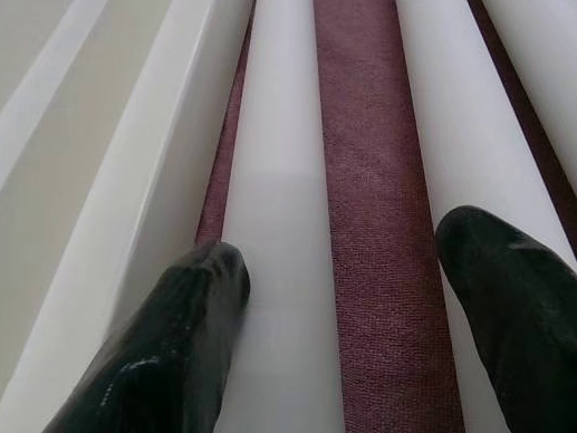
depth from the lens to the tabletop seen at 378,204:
15cm.
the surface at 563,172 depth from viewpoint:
14cm.
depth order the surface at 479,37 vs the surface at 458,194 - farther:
The surface at 479,37.
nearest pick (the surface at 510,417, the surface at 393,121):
The surface at 510,417.
